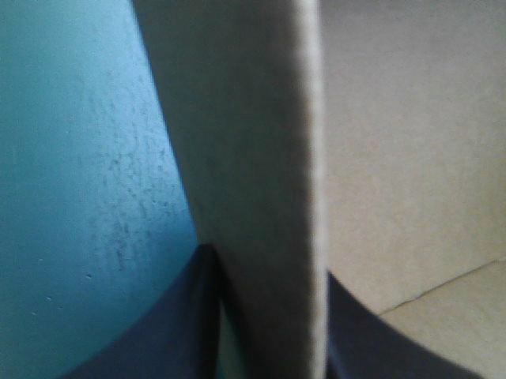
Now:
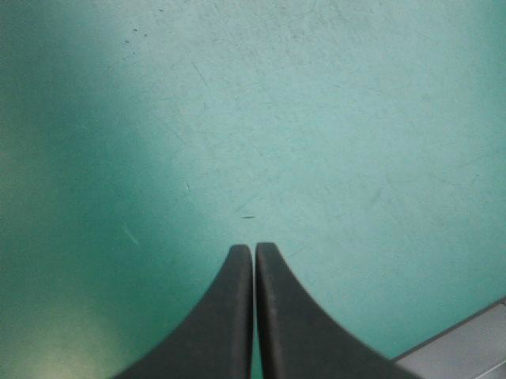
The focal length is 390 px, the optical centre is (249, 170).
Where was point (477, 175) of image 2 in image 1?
out of view
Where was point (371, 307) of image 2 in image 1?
out of view
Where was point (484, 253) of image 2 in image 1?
out of view
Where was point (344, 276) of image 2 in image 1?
out of view
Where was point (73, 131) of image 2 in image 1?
out of view
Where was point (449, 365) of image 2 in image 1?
out of view
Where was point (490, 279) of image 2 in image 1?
out of view
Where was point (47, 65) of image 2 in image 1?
out of view
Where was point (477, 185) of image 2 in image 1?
out of view
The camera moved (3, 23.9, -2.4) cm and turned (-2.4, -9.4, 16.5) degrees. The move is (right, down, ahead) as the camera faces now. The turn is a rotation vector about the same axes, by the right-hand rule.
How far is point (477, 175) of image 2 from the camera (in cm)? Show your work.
In image 1: out of view, so can't triangulate
Estimated depth ≈ 32.1 cm
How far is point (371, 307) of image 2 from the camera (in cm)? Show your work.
In image 1: out of view, so can't triangulate
Estimated depth ≈ 28.7 cm
